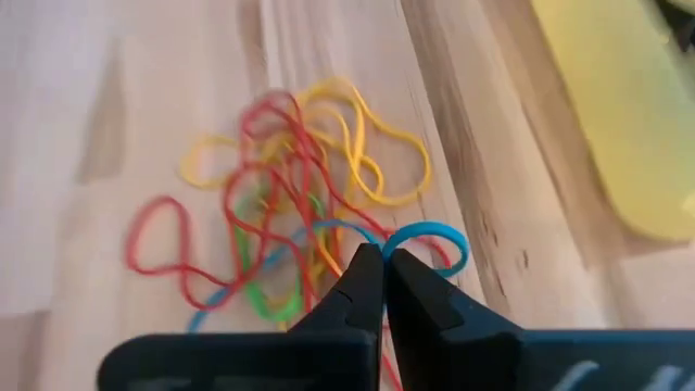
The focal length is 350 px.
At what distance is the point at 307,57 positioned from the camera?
0.210m

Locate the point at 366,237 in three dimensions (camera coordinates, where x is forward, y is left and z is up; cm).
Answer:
(16.8, -0.6, -1.9)

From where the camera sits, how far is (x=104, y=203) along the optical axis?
0.199m

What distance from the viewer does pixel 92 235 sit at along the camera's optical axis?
0.194m

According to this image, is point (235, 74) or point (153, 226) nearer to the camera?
point (153, 226)

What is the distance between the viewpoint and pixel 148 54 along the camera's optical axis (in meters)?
0.232

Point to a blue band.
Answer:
(429, 241)

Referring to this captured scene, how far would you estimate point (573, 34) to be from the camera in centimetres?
18.6

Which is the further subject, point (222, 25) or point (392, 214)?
point (222, 25)

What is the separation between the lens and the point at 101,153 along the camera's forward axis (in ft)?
0.693

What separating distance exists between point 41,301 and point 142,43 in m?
0.169

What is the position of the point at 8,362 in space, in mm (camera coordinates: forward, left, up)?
(177, 176, -84)

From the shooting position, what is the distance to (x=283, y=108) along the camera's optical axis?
200 millimetres

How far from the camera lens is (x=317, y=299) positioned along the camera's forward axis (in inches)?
6.38

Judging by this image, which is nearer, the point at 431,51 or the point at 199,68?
the point at 431,51

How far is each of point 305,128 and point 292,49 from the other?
0.190ft

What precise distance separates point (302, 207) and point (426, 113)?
0.266 ft

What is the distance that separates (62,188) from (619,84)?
1.025 ft
